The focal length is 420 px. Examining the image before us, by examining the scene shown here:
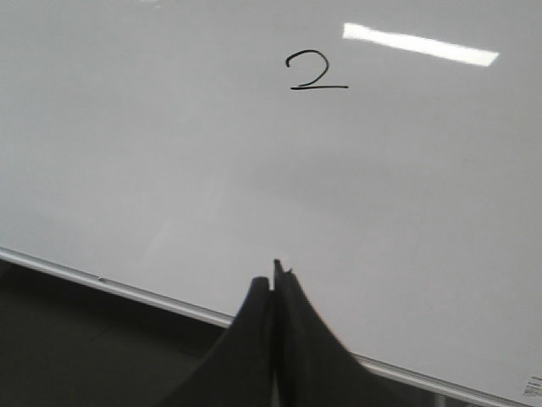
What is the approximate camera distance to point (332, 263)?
460mm

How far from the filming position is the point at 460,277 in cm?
43.4

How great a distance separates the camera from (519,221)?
0.405 m

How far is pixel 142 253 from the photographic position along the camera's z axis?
20.12 inches

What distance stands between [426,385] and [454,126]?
290 millimetres

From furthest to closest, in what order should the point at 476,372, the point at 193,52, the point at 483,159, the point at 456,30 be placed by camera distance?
the point at 476,372, the point at 193,52, the point at 483,159, the point at 456,30

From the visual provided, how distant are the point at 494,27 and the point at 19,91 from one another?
1.629 feet

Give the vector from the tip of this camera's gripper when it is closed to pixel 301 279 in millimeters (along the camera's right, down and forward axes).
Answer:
(35, 65, 358)

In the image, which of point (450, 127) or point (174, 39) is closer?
point (450, 127)

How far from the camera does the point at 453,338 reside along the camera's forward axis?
1.491 ft

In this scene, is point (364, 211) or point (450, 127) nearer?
point (450, 127)

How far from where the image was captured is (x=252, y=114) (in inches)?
17.03

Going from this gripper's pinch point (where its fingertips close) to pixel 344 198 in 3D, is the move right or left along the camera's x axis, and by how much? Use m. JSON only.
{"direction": "right", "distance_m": 0.076}

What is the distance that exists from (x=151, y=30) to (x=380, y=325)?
40.1cm

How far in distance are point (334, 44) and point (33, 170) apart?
0.382 meters

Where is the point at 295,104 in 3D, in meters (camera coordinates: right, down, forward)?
(0.028, -0.090, 0.420)

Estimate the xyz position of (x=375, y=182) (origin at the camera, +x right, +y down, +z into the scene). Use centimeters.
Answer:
(10.9, -1.1, 42.5)

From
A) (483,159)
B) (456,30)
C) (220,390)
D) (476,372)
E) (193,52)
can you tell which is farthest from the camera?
(476,372)

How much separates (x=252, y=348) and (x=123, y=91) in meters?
0.432

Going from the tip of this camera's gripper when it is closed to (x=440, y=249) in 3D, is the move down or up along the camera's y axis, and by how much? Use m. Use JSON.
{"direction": "down", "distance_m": 0.025}

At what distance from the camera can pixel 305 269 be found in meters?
0.469

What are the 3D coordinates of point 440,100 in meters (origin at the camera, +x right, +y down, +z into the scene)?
(0.160, -0.087, 0.391)

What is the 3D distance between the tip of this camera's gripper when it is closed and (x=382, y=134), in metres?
0.326

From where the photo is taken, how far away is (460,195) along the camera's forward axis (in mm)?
411

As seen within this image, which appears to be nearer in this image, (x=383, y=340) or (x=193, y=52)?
(x=193, y=52)

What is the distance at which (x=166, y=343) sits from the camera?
1.209 meters

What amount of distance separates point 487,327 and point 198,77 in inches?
15.72
